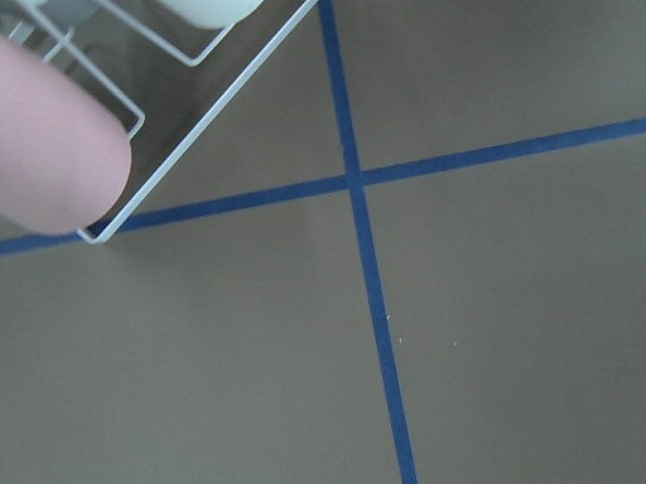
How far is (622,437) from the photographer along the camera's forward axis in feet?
1.210

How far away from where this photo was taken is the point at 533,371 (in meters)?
0.373

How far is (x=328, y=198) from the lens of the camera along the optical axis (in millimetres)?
383

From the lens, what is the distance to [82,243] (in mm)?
390

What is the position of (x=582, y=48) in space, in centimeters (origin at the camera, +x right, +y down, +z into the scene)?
(16.9, -12.6, 37.6)

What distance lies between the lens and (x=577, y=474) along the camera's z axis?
0.370m

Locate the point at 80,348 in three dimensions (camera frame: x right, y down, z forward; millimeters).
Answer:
(-158, 70, 388)

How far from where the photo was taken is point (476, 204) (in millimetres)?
377

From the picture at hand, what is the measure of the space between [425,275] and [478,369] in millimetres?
69

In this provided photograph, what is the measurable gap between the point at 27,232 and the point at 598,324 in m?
0.377

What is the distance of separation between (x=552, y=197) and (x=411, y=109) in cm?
10.7

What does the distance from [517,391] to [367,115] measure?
0.664 feet

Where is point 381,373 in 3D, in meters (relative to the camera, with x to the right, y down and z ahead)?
(0.038, 0.085, 0.378)

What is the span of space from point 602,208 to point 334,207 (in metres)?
0.172

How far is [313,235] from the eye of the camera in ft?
1.255

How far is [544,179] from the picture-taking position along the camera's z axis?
0.375 metres

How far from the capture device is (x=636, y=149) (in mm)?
373

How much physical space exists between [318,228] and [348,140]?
6.1 centimetres
